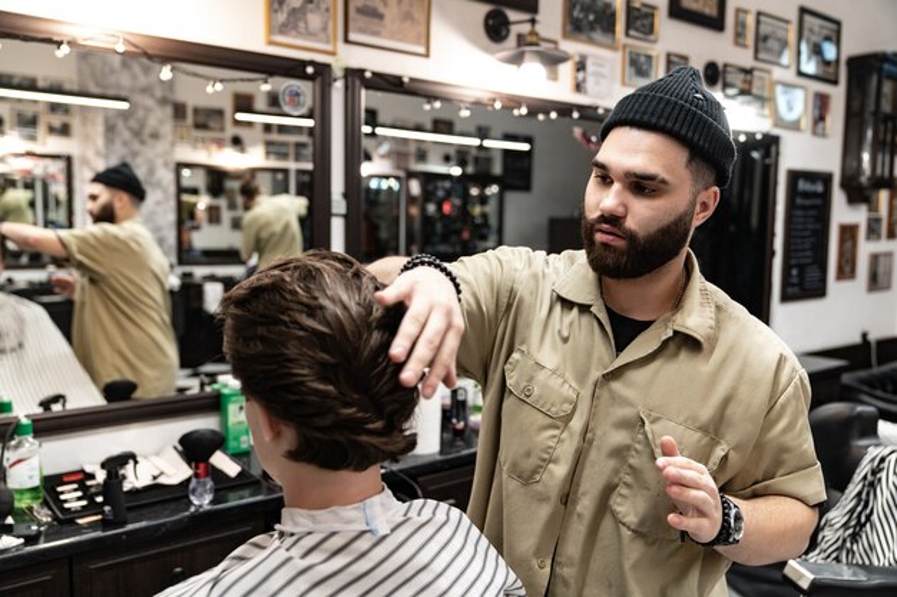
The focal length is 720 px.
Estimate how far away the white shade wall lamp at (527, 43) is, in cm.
292.4
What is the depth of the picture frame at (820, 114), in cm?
473.4
